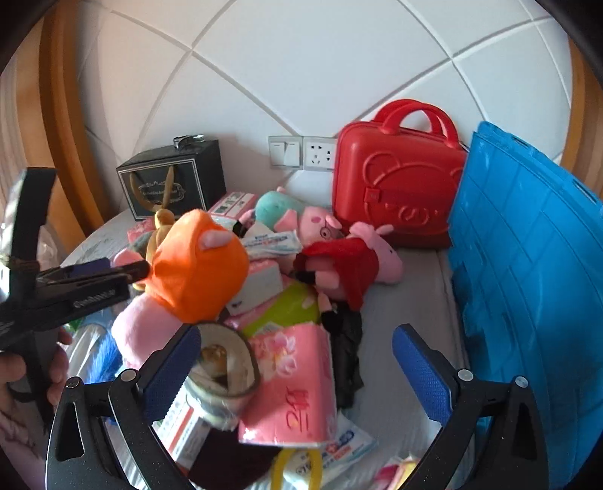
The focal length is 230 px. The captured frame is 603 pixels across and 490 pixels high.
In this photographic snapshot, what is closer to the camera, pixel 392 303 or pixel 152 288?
pixel 152 288

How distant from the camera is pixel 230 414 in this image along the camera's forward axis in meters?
0.152

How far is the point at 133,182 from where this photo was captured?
45.6 centimetres

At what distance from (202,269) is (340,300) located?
0.192 metres

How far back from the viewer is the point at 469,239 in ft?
0.864

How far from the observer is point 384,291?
14.79 inches

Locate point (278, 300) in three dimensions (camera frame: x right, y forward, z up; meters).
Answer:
(-0.027, 0.329, -0.062)

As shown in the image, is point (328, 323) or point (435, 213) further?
point (435, 213)

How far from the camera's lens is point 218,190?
0.556 meters

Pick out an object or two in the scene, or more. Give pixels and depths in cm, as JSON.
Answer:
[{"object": "pink tissue pack", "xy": [297, 380], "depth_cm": 17.8}]

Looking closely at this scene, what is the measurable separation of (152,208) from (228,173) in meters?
0.224

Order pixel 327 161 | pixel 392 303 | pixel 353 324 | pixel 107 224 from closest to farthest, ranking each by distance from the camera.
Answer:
pixel 353 324
pixel 392 303
pixel 327 161
pixel 107 224

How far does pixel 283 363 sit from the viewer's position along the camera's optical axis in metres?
0.194

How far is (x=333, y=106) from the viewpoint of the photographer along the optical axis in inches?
16.58

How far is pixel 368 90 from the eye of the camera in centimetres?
38.2

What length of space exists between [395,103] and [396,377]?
0.460 m

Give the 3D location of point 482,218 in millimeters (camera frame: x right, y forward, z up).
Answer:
(241, 228, 51)

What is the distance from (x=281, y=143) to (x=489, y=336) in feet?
1.723
